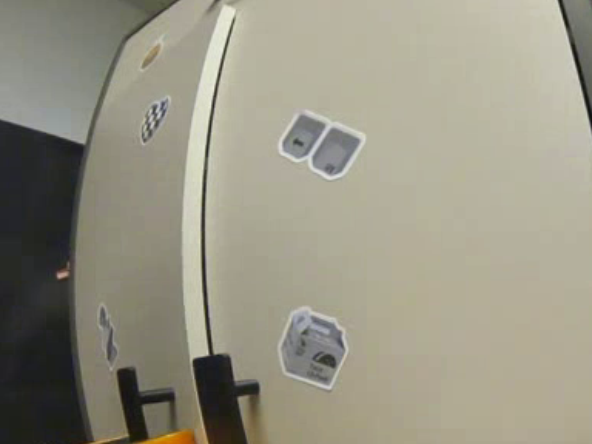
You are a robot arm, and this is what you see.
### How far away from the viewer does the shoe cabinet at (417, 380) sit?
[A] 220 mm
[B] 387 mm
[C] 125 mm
A

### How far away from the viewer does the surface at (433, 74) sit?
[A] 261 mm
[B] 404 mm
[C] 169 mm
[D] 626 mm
A

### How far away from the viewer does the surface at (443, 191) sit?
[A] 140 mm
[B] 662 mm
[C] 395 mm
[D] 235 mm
D

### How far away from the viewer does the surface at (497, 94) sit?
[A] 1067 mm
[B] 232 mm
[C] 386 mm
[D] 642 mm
B

